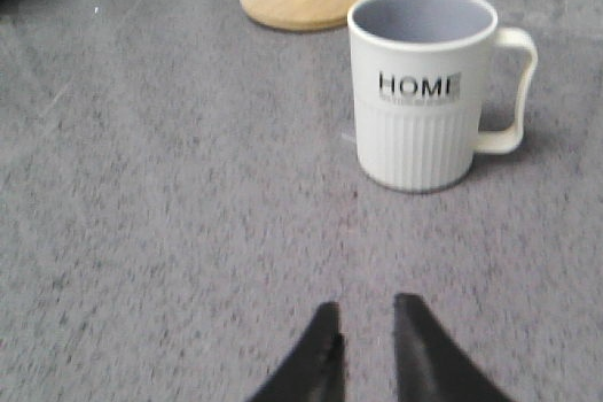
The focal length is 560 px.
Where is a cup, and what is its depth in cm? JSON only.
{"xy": [414, 89], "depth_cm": 28.3}
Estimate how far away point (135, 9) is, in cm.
54.9
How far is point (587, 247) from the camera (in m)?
0.296
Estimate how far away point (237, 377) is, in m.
0.238
